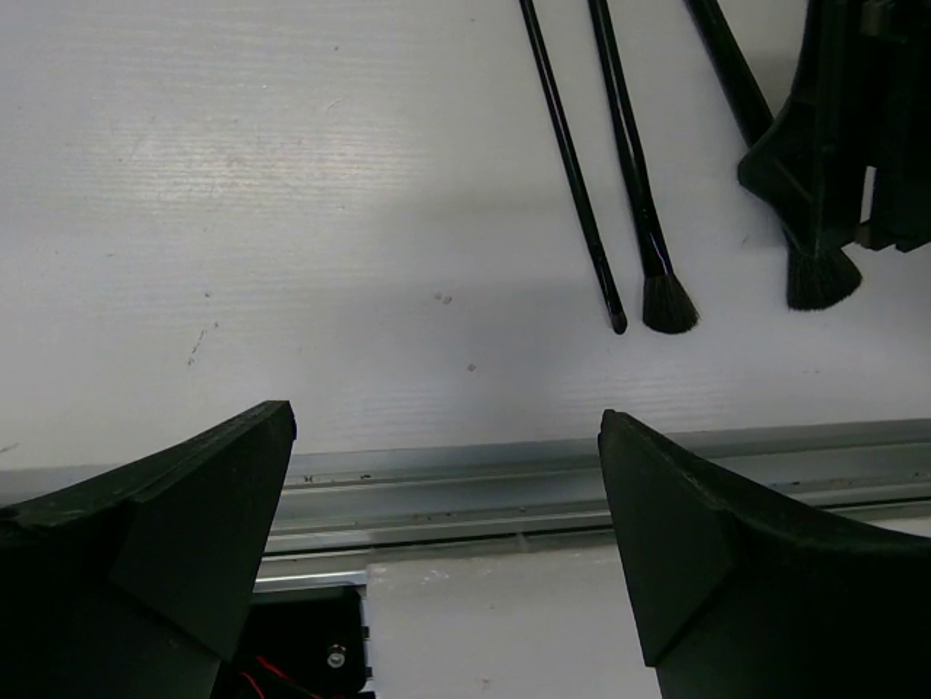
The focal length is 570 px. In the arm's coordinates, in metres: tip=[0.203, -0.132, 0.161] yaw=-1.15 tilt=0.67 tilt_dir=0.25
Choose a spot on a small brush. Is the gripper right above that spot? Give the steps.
Small brush: pixel (671, 313)
Where the gripper would land: (417, 321)
Offset right in the picture ≈ 0.134 m
Offset up in the picture ≈ 0.004 m
Picture right, in the arm's axes = (cos(yaw), sin(yaw)) = (cos(-1.15), sin(-1.15)) = (0.408, -0.913)
Picture up, in the arm's axes = (-sin(yaw), cos(yaw)) = (0.913, 0.408)
Move = offset right · picture right + offset up · picture up = 0.134 · (0.408, -0.913) + 0.004 · (0.913, 0.408) = (0.058, -0.121) m
New position = tip + move = (0.203, -0.132) + (0.058, -0.121) = (0.261, -0.253) m
Length of the move = √(0.058² + (-0.121)²) = 0.134 m
Lined up (within 0.02 m)? 0.134 ≥ 0.02, so no
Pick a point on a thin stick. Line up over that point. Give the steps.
Thin stick: pixel (570, 160)
Where the gripper would land: (417, 321)
Offset right in the picture ≈ 0.076 m
Offset up in the picture ≈ 0.080 m
Picture right, in the arm's axes = (cos(yaw), sin(yaw)) = (cos(-1.15), sin(-1.15)) = (0.408, -0.913)
Picture up, in the arm's axes = (-sin(yaw), cos(yaw)) = (0.913, 0.408)
Move = offset right · picture right + offset up · picture up = 0.076 · (0.408, -0.913) + 0.080 · (0.913, 0.408) = (0.104, -0.037) m
New position = tip + move = (0.203, -0.132) + (0.104, -0.037) = (0.307, -0.169) m
Length of the move = √(0.104² + (-0.037)²) = 0.110 m
Lined up before moving (within 0.02 m)? 0.110 ≥ 0.02, so no
